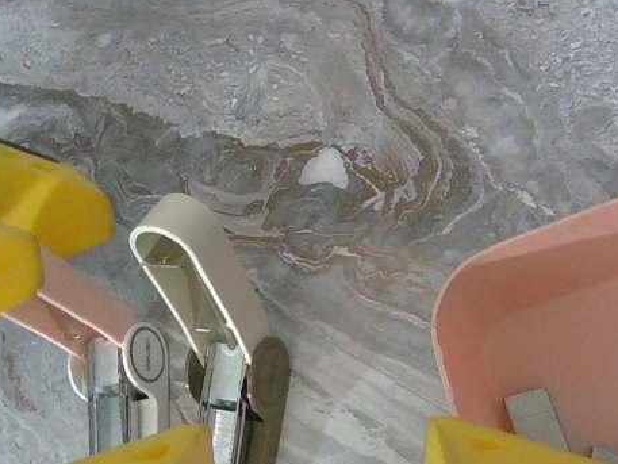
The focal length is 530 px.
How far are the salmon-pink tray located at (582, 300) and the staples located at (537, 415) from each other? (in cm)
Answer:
4 cm
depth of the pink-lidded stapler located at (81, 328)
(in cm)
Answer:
Approximately 20 cm.
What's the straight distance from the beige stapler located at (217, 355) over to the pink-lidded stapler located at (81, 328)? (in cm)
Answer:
It comes to 6 cm.
